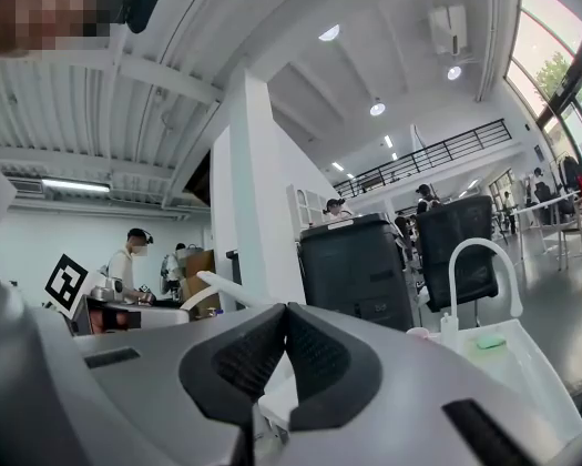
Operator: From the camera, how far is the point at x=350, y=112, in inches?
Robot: Its depth is about 187.8 inches.
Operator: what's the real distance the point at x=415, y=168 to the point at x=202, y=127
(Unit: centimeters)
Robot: It comes to 590.8 centimeters.
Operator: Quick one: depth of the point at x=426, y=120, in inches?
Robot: Around 154.6 inches.
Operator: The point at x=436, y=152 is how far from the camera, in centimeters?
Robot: It's roughly 398.8 centimeters from the lens.
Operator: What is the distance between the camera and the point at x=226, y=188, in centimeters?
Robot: The depth is 172.3 centimeters.
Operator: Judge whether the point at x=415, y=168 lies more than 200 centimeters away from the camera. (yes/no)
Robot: yes
